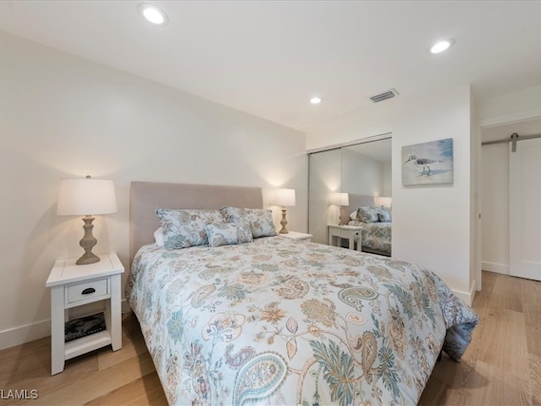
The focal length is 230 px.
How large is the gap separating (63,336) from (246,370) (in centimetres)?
159

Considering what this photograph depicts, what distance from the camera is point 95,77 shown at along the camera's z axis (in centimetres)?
214

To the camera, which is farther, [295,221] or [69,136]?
[295,221]

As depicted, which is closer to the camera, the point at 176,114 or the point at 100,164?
the point at 100,164

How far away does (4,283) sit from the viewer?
1788 millimetres

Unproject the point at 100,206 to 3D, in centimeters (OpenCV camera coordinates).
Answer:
(-131, 3, 179)

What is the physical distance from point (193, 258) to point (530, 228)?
4.52m

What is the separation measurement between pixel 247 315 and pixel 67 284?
1423 mm

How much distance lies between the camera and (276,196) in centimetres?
338

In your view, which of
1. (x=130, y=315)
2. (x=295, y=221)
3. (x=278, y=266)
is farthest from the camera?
(x=295, y=221)

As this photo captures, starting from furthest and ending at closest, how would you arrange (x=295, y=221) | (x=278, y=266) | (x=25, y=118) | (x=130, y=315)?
(x=295, y=221) → (x=130, y=315) → (x=25, y=118) → (x=278, y=266)

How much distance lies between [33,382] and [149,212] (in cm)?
137

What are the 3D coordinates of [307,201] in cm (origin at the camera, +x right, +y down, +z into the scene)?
(68, -4, 408)

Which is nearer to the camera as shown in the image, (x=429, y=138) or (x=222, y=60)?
(x=222, y=60)

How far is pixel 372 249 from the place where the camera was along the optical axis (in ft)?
10.4

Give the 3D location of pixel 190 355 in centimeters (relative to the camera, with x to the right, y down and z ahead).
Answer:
(-32, 62, 94)

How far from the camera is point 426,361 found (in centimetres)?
112

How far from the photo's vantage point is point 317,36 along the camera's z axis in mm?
1714

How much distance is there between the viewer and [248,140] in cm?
322

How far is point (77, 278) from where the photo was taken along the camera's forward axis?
5.11ft

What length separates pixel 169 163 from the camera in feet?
8.38

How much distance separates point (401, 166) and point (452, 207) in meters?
0.71

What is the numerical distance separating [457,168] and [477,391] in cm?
196
